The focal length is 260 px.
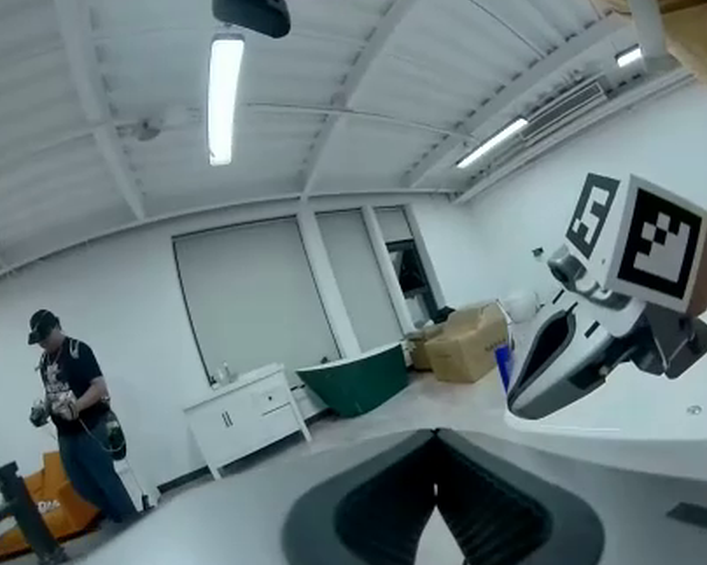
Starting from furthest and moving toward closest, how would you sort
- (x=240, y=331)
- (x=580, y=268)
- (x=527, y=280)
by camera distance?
(x=527, y=280) → (x=240, y=331) → (x=580, y=268)

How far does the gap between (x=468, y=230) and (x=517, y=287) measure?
58.05 inches

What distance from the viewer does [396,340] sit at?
3778mm

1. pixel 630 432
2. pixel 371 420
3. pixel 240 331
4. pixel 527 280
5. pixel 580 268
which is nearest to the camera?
pixel 580 268

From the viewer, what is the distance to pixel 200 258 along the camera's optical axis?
313.2 centimetres

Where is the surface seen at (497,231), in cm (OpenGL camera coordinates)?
(263.6, 100.7, -439.8)

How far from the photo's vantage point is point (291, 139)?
2665 millimetres

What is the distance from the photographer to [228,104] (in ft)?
5.339

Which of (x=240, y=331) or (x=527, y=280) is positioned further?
(x=527, y=280)

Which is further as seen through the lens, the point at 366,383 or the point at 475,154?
the point at 475,154

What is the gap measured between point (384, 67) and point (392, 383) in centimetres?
316.4

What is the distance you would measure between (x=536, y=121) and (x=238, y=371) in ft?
16.192

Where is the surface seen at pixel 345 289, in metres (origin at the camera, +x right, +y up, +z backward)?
(-0.111, -0.094, -3.693)

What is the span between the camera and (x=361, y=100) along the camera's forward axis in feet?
7.692

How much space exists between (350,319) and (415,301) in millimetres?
1339

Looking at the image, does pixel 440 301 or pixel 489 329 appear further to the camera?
pixel 440 301

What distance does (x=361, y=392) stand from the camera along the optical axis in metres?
2.627

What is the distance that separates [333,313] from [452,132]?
8.850ft

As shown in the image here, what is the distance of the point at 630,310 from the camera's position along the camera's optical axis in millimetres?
95

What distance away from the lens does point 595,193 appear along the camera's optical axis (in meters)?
0.118

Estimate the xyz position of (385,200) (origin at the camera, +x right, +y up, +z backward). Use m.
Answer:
(0.485, 1.335, -4.206)

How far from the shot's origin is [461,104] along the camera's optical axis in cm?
257.8

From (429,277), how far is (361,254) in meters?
1.258
